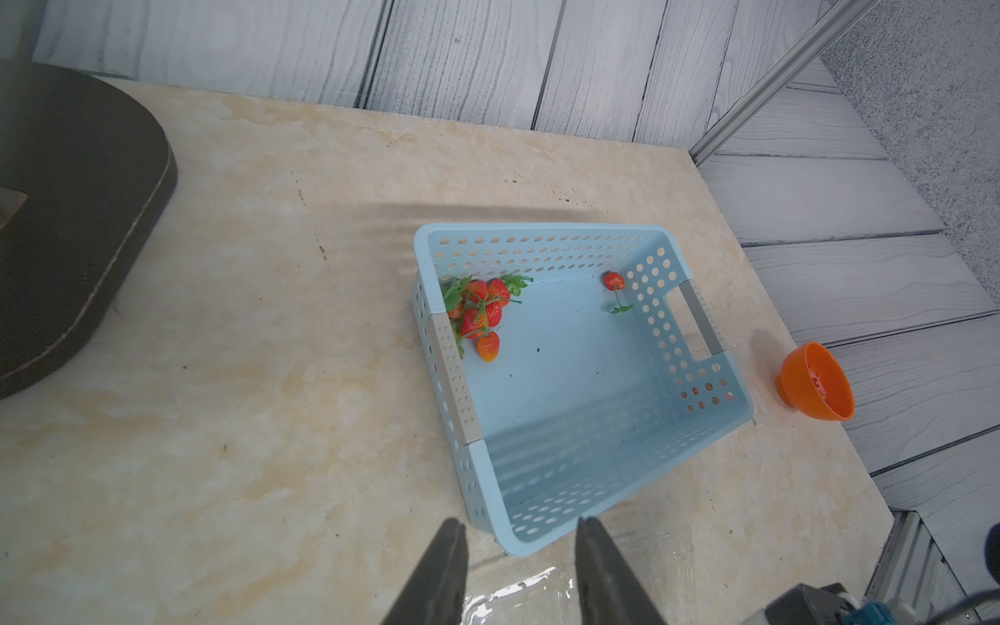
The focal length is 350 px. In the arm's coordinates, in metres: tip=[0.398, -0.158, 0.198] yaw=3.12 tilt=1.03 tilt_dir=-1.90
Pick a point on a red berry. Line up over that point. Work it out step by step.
Red berry: at (612, 278)
Spot straight below the gripper: (387, 524)
Error right in the image ≈ 0.215 m
Error up in the image ≈ 0.239 m
Image right, in the arm's axes = (cos(yaw), sin(yaw)) = (cos(3.12), sin(3.12)) = (-1.000, 0.022)
Image up, in the arm's axes = (-sin(yaw), cos(yaw)) = (-0.022, -1.000)
Move = error right × image right + error up × image up = 0.215 × (-1.000, 0.022) + 0.239 × (-0.022, -1.000) = (-0.220, -0.234) m
Goal = tip + move = (0.398, -0.158) + (-0.220, -0.234) = (0.178, -0.392) m
Distance to move = √((-0.220)² + (-0.234)²) = 0.321 m
Lined up already (within 0.02 m)? 0.321 ≥ 0.02, so no
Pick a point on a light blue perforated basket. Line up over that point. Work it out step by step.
Light blue perforated basket: at (595, 404)
Spot straight below the gripper: (387, 524)
Error right in the image ≈ 0.187 m
Error up in the image ≈ 0.100 m
Image right, in the arm's axes = (cos(yaw), sin(yaw)) = (cos(3.12), sin(3.12)) = (-1.000, 0.022)
Image up, in the arm's axes = (-sin(yaw), cos(yaw)) = (-0.022, -1.000)
Move = error right × image right + error up × image up = 0.187 × (-1.000, 0.022) + 0.100 × (-0.022, -1.000) = (-0.189, -0.096) m
Goal = tip + move = (0.398, -0.158) + (-0.189, -0.096) = (0.209, -0.254) m
Distance to move = √((-0.189)² + (-0.096)²) = 0.212 m
Lined up already (within 0.02 m)? 0.212 ≥ 0.02, so no
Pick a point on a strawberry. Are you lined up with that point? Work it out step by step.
Strawberry: at (487, 346)
Spot straight below the gripper: (387, 524)
Error right in the image ≈ 0.059 m
Error up in the image ≈ 0.126 m
Image right, in the arm's axes = (cos(yaw), sin(yaw)) = (cos(3.12), sin(3.12)) = (-1.000, 0.022)
Image up, in the arm's axes = (-sin(yaw), cos(yaw)) = (-0.022, -1.000)
Move = error right × image right + error up × image up = 0.059 × (-1.000, 0.022) + 0.126 × (-0.022, -1.000) = (-0.062, -0.125) m
Goal = tip + move = (0.398, -0.158) + (-0.062, -0.125) = (0.336, -0.283) m
Distance to move = √((-0.062)² + (-0.125)²) = 0.140 m
Lined up (within 0.02 m)? 0.140 ≥ 0.02, so no
